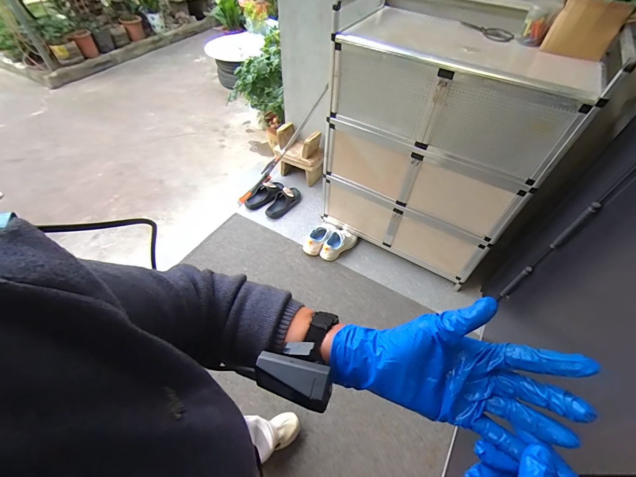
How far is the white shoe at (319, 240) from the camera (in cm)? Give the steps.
Edge pixels: (326, 222), (307, 254)
Actual size across the view ≈ 21.1 cm
Apparent size = sqrt((326 - 307)^2 + (254 - 222)^2) = 37 px
Focal length ≈ 300 px
Distance from the camera = focal length * actual size / apparent size = 300 * 21.1 / 37 = 171.1 cm
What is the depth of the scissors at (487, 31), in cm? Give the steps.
Edge pixels: (461, 24), (513, 34)
Actual size across the view ≈ 19.8 cm
Apparent size = sqrt((513 - 461)^2 + (34 - 24)^2) = 53 px
Distance from the camera = focal length * actual size / apparent size = 300 * 19.8 / 53 = 112.1 cm
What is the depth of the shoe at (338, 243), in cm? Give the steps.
Edge pixels: (321, 258), (353, 234)
Actual size across the view ≈ 22.1 cm
Apparent size = sqrt((353 - 321)^2 + (258 - 234)^2) = 40 px
Distance from the camera = focal length * actual size / apparent size = 300 * 22.1 / 40 = 165.8 cm
